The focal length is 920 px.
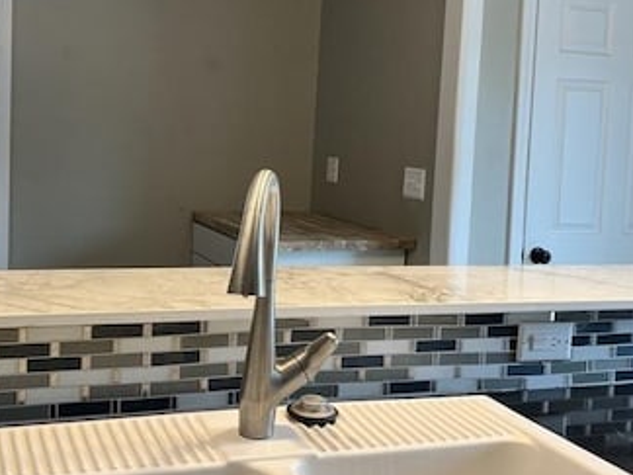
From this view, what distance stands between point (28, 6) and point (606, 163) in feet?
8.08

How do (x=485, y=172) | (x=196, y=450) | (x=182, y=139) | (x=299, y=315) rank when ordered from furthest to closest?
1. (x=182, y=139)
2. (x=485, y=172)
3. (x=299, y=315)
4. (x=196, y=450)

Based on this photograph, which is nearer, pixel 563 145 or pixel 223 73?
pixel 563 145

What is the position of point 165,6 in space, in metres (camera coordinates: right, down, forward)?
(-0.68, -1.04, 4.06)

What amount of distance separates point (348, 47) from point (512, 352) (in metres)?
2.66

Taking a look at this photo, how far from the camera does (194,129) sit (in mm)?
4187

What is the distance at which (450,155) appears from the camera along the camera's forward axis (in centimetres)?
329

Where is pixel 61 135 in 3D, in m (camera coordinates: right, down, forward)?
(-1.12, -0.44, 3.96)

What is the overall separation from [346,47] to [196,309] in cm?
287

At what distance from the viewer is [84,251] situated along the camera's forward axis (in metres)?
4.04

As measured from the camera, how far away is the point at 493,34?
3295 mm

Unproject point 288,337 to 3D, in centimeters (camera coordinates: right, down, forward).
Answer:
(-5, 16, 146)

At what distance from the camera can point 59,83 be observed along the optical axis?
3.92 metres

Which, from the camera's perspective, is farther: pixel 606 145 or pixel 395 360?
pixel 606 145

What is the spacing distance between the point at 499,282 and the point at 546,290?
0.10 m

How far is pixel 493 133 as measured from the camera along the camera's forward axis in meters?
3.34

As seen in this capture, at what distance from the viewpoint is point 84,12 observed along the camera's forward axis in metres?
3.93

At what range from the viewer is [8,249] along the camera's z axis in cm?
389

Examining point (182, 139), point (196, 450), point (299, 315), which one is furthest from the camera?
point (182, 139)

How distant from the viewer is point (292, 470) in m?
1.11

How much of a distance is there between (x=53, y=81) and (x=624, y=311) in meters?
2.90

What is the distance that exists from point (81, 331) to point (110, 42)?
2.89 metres
